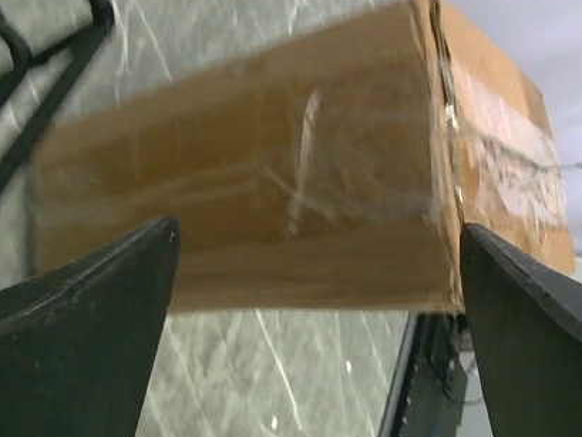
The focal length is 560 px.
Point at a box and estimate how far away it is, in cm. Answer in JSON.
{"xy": [322, 162], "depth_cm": 20.0}
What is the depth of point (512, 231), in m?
0.21
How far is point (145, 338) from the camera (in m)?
0.12
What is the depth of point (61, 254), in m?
0.27
